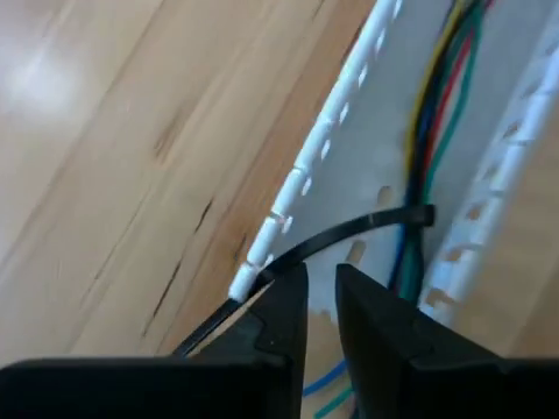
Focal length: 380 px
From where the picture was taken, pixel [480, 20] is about 0.138 m away.
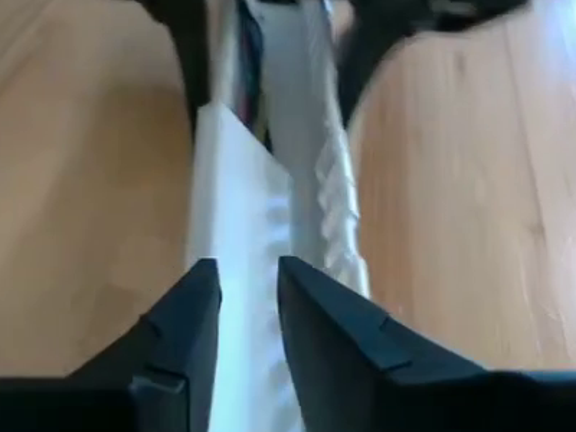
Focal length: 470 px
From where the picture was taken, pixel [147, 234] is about 0.182 m away.
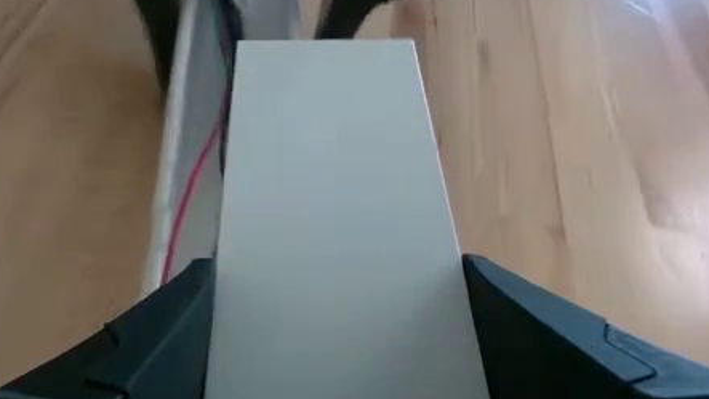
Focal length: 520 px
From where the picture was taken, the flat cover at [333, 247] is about 0.102 m away.
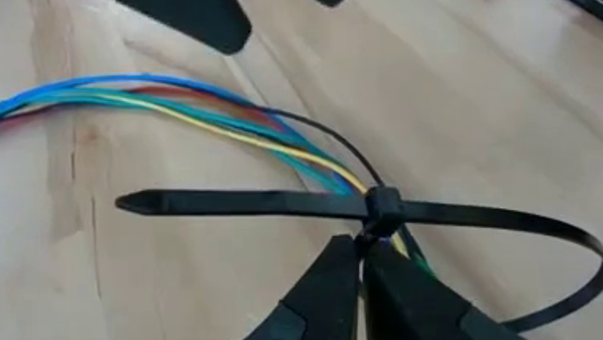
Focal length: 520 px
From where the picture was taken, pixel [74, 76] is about 0.305 m away.
